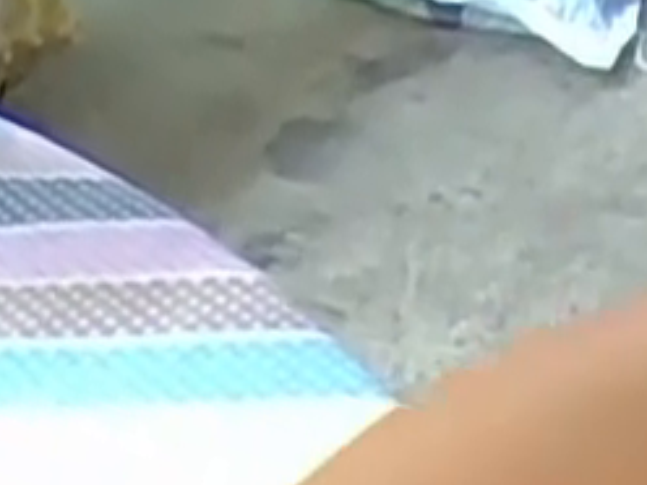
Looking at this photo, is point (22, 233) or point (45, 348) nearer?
point (45, 348)

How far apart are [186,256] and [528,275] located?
1.404m

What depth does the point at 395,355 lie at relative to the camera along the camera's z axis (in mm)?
1679

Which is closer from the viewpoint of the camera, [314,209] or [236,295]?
[236,295]

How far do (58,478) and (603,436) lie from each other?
15.1 cm

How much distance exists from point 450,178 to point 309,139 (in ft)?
0.541

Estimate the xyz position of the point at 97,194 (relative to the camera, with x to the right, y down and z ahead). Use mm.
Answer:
(-64, -14, 484)

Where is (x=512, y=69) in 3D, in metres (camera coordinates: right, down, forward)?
(0.246, -0.227, 2.284)

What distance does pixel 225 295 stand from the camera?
435mm

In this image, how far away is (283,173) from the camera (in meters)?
1.964

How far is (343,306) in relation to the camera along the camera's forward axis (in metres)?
1.774

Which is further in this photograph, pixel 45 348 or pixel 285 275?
pixel 285 275

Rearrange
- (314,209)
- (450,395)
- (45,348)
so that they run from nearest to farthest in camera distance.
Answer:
(450,395), (45,348), (314,209)

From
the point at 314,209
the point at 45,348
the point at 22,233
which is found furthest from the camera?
the point at 314,209

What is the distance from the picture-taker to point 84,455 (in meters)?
0.410

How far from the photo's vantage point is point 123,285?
17.37 inches

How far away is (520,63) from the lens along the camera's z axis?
2.294 m

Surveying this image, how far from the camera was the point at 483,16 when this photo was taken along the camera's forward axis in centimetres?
236.5

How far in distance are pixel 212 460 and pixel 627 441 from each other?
125mm

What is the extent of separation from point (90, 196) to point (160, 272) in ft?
0.168

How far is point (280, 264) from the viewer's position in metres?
1.927

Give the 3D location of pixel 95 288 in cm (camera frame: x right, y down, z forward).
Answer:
(-5.9, 1.2, 44.2)

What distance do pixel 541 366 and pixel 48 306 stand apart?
0.525 feet
